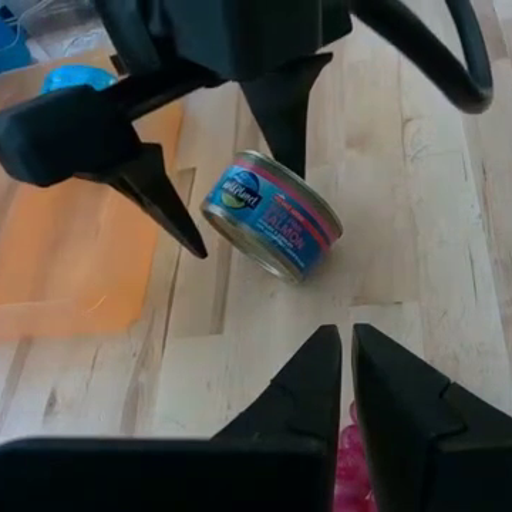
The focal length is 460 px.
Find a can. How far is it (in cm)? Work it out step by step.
Position in the image: (273, 218)
Opposite edges: (221, 176), (323, 255)
Size in the image = sqrt((323 - 221)**2 + (255 - 176)**2) = 129 px
Real size ~ 7.7 cm
Distance from the camera = focal length * real size / size in the image = 460 * 7.7 / 129 = 27.5 cm
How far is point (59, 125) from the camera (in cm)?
16.8
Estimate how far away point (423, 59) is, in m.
0.134
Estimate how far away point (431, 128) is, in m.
0.350
